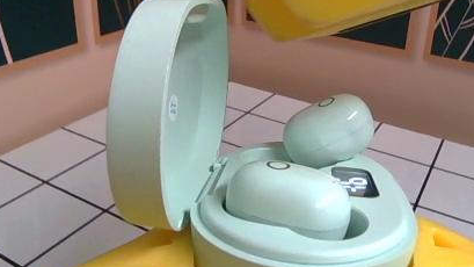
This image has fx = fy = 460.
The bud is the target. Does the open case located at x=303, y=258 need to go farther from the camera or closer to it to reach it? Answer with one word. Farther
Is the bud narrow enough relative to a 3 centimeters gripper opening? Yes
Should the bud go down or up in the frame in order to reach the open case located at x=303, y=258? Down
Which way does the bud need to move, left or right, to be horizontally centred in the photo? Left
